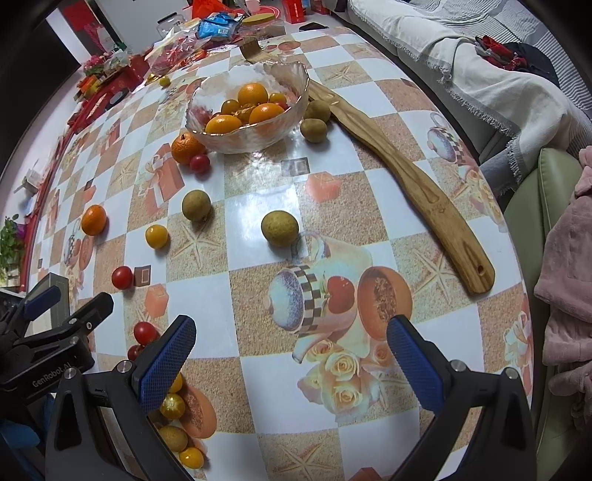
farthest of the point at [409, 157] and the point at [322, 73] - the point at [322, 73]
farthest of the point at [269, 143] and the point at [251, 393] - the point at [269, 143]
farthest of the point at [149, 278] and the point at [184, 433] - the point at [149, 278]
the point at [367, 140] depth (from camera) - 17.8 cm
